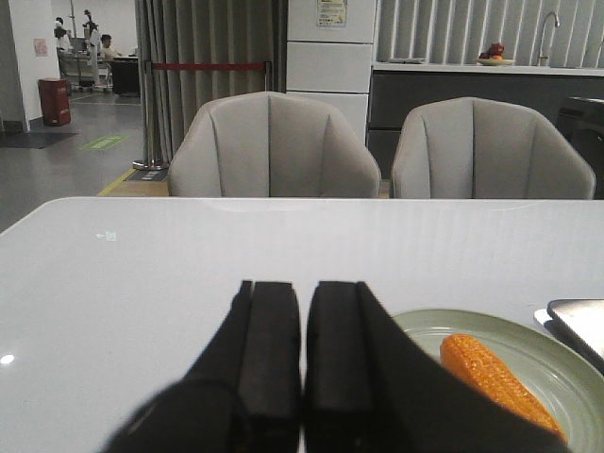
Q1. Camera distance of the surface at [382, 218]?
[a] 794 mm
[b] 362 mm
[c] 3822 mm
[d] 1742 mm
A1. a

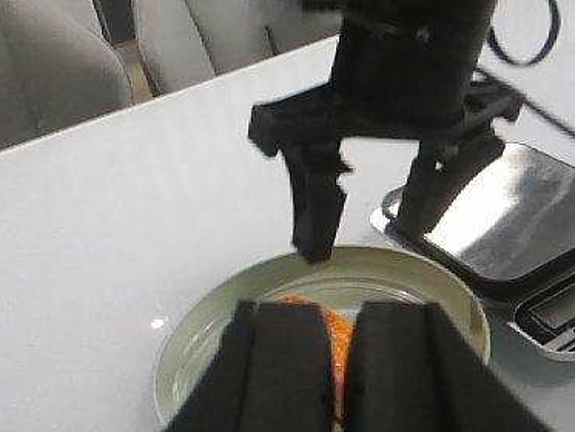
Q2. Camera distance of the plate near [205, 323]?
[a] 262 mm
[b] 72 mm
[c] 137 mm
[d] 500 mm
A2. d

